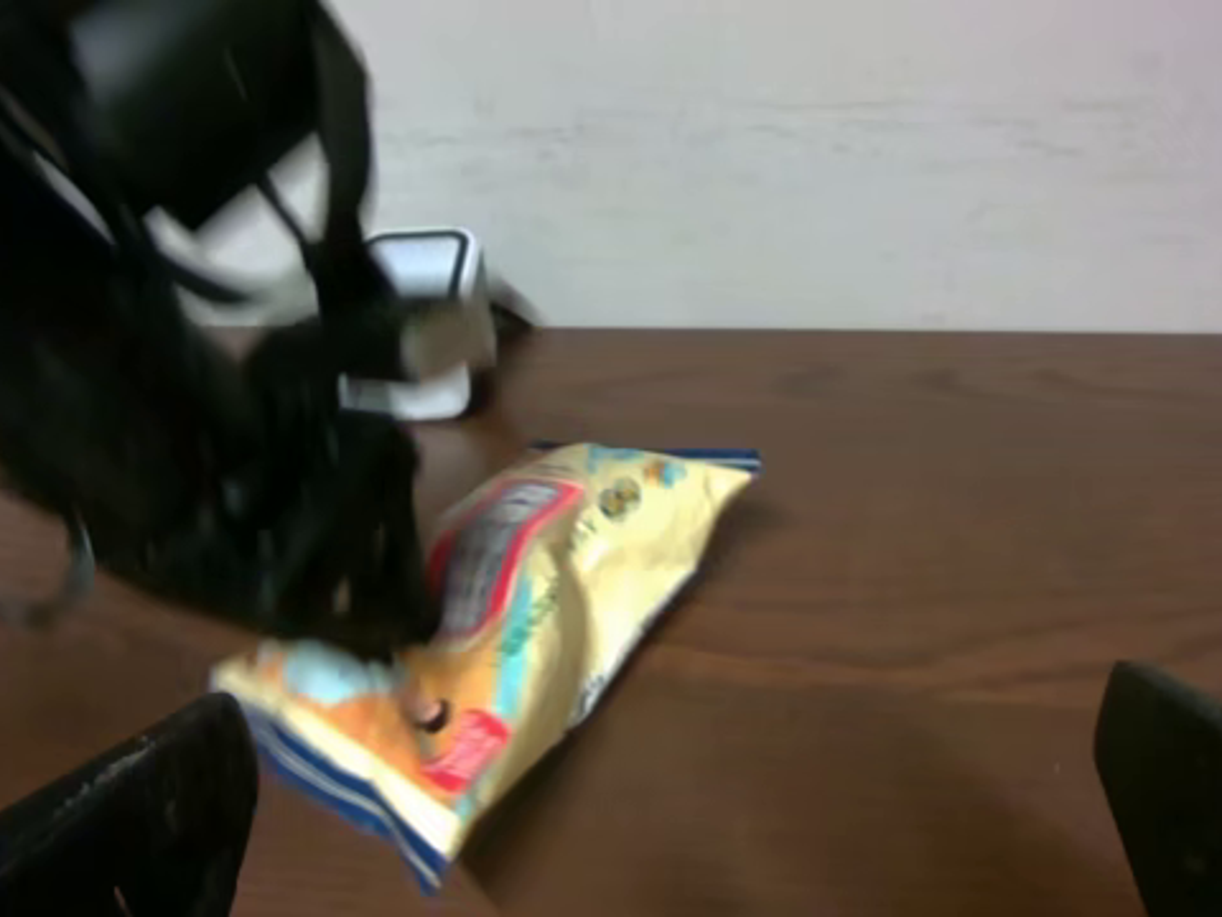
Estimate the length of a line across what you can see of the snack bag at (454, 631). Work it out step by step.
Physical span ≈ 16.9 cm
Edges: (311, 794), (614, 450)
Apparent span = √((614 − 311)² + (794 − 450)²) = 458 px
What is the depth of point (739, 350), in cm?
56.9
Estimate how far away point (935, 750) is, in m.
0.283
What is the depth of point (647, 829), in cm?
26.6
